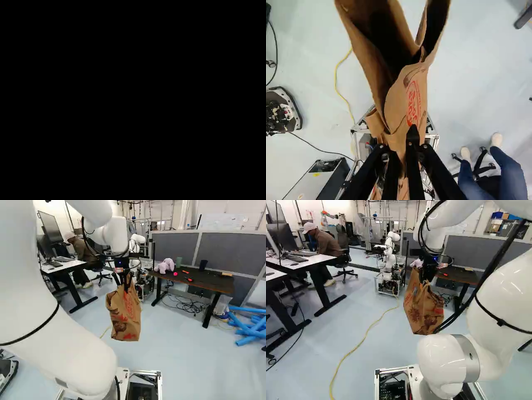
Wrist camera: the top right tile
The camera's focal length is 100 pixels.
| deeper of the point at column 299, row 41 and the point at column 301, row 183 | the point at column 301, row 183 |
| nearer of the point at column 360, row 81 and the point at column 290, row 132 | the point at column 360, row 81 |
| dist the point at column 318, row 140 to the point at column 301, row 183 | 52 cm |
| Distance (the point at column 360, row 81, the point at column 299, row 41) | 69 cm |
